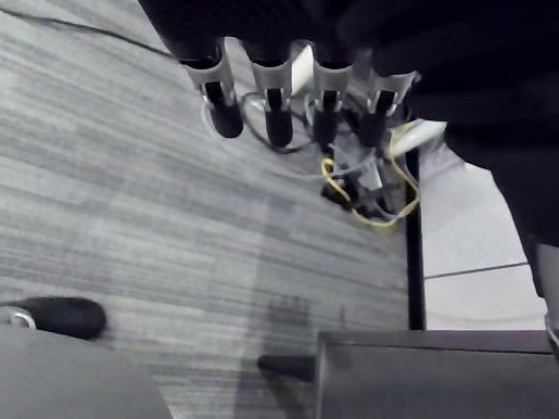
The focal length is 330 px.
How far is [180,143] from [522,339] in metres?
0.641

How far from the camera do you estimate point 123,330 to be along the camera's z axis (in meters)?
0.550

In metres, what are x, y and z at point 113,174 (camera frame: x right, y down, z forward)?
(-0.295, -0.064, 0.611)

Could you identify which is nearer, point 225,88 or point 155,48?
point 225,88

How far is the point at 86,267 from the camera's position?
0.551 metres

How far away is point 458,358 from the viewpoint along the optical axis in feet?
0.913

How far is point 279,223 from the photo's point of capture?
75.0cm

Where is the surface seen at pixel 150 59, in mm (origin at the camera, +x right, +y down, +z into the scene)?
(-272, -320, 718)

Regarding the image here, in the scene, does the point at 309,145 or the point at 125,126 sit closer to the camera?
the point at 125,126

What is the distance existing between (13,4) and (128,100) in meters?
0.248

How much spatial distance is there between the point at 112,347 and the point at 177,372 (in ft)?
0.369

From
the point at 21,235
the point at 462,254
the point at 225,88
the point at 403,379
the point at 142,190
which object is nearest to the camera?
the point at 225,88

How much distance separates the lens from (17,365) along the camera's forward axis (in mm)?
147

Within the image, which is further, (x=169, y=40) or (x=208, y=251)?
(x=208, y=251)

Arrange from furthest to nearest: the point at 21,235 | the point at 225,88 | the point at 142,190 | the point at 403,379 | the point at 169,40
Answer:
1. the point at 142,190
2. the point at 21,235
3. the point at 403,379
4. the point at 225,88
5. the point at 169,40

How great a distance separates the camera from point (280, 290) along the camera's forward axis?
2.313 ft

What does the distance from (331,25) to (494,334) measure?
0.289 m

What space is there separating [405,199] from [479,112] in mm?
960

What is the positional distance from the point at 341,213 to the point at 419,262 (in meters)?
0.271

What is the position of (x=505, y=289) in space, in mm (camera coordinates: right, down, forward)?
(491, 173, 683)

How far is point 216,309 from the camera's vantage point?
63.1 cm

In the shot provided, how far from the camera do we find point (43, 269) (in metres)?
0.524

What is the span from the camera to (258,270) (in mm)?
694
